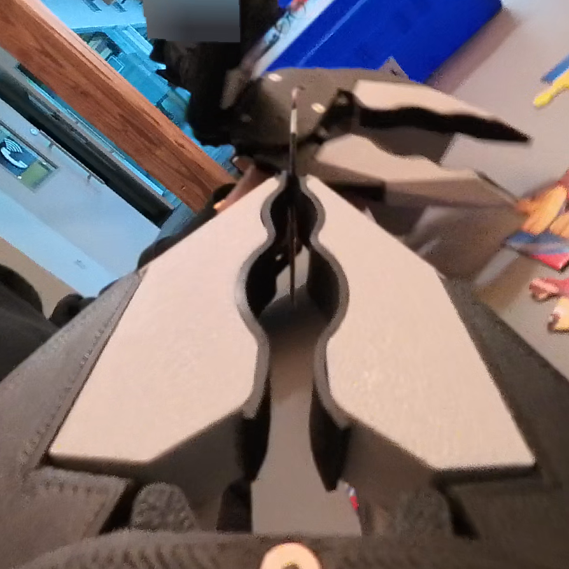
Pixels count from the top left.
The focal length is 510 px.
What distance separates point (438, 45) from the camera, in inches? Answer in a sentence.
From the viewpoint of this photo, point (438, 45) is 18.8 inches away.
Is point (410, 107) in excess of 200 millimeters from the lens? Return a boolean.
True
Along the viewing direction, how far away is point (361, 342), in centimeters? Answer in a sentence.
In this image, the depth of point (361, 342) is roughly 8.2 centimeters.
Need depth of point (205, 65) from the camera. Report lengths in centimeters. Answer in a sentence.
The z-distance from the camera to point (205, 65) is 25.7 centimeters.
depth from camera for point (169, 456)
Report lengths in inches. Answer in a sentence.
Relative to the camera, point (169, 456) sits at a depth of 2.7 inches.
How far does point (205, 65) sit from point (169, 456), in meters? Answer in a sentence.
distance from point (169, 456) to point (205, 65) is roughly 0.235 meters
